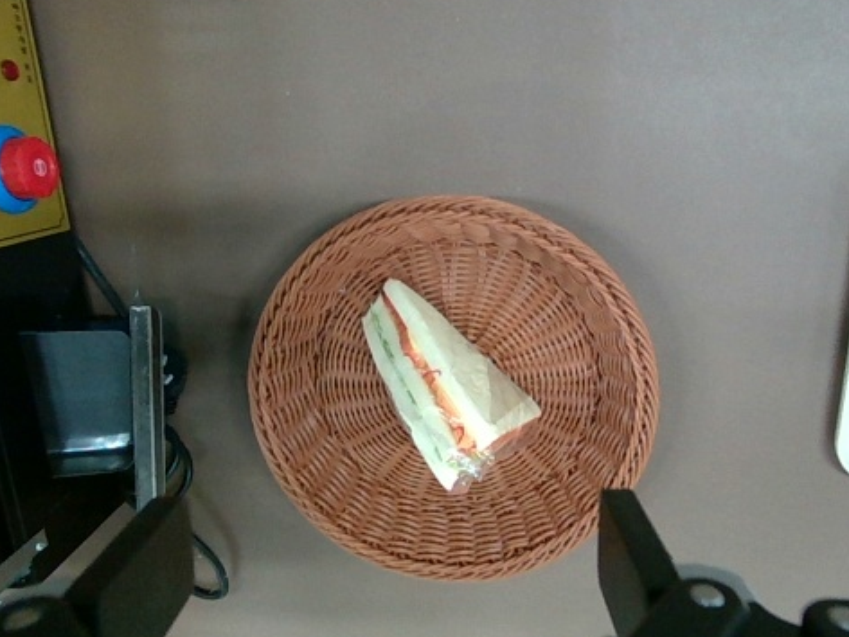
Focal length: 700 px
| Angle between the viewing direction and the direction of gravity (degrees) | 18° |
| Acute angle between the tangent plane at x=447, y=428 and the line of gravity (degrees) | 43° |
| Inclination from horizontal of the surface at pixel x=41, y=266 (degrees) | 86° |
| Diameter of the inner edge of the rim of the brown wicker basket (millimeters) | 274 mm |
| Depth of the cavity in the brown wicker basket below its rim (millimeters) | 44 mm |
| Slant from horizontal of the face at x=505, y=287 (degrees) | 3° |
